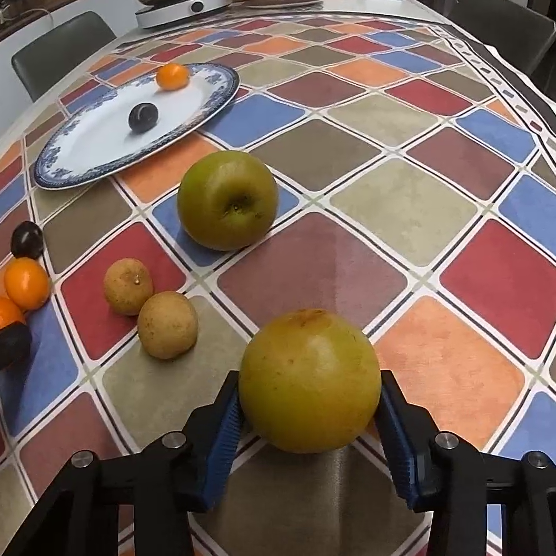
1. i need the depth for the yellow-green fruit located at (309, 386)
Approximately 8.7 cm.
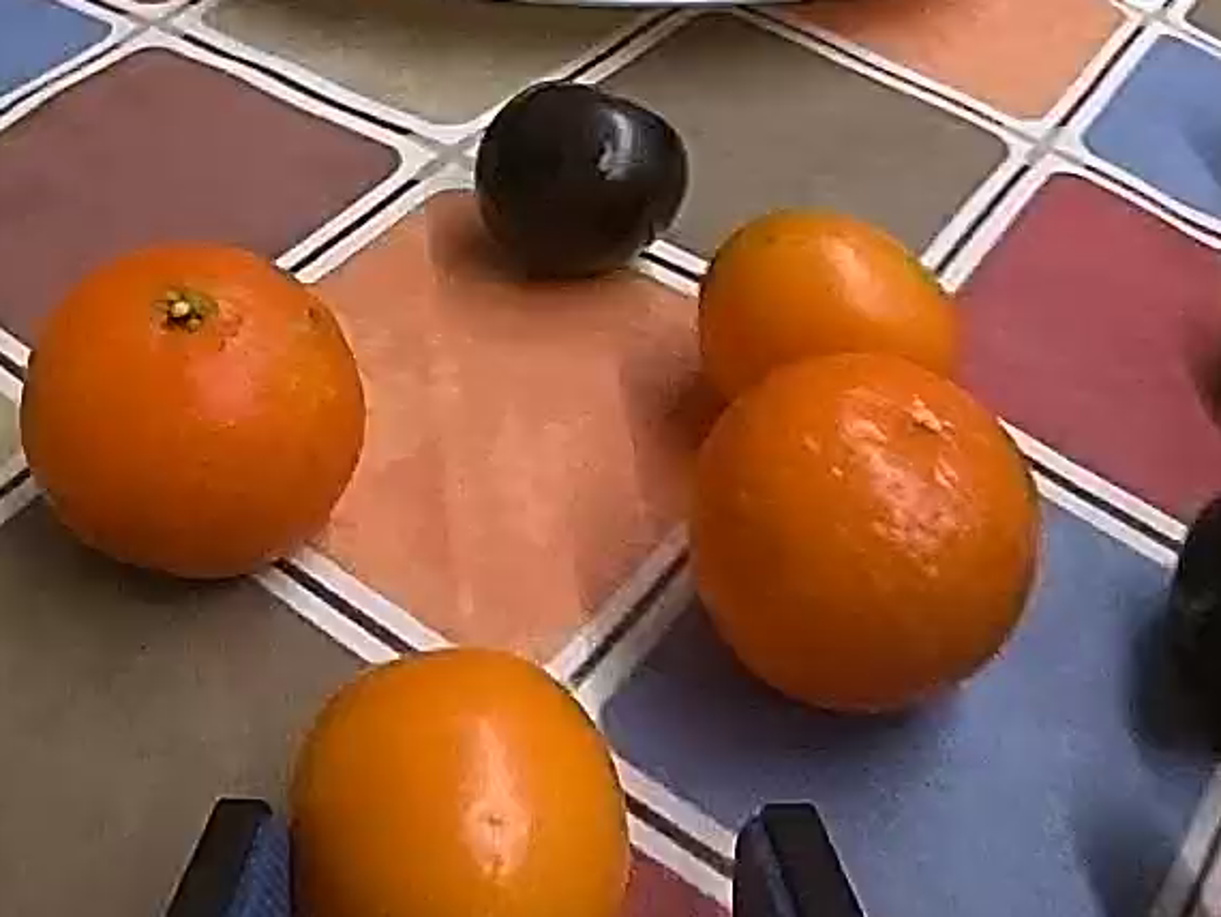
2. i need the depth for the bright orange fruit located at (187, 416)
Approximately 13.8 cm.
